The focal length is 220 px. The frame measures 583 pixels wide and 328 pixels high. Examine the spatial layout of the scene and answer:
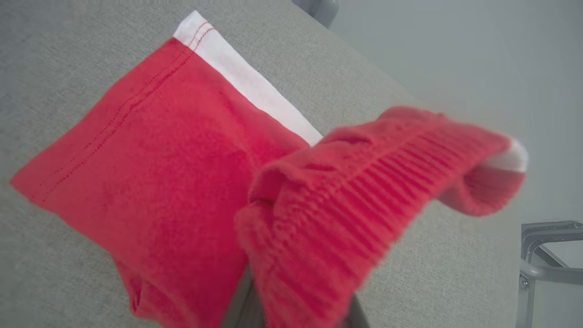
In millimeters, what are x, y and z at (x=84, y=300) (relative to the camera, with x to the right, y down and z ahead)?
(-113, 64, 117)

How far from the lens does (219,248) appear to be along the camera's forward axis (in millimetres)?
132

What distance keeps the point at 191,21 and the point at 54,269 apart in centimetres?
18.6

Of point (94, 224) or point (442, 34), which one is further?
point (442, 34)

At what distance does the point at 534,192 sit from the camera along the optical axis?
1.804ft

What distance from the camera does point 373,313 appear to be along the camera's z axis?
175 millimetres

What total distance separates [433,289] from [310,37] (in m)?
0.274

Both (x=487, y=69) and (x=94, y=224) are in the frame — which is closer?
(x=94, y=224)

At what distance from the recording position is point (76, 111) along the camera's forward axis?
131 millimetres

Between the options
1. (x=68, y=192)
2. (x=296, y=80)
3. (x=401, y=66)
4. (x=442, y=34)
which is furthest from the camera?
(x=401, y=66)

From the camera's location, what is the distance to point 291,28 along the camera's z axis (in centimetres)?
22.0

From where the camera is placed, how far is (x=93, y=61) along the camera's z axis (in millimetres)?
141

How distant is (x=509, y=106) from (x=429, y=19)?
0.241 m

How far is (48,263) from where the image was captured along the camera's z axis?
11.4 centimetres

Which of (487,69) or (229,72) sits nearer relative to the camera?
(229,72)

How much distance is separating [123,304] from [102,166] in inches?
3.11

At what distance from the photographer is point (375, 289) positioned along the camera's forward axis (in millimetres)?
180

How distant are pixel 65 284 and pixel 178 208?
7.0cm

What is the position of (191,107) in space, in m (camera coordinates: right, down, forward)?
(-0.066, -0.049, 0.147)

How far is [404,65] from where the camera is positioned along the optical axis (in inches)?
18.59

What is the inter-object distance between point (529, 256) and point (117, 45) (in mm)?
1082

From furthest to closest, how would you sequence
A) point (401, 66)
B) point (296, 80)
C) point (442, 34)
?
point (401, 66) > point (442, 34) > point (296, 80)

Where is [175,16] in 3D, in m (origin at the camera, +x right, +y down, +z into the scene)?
(-0.092, -0.131, 0.172)
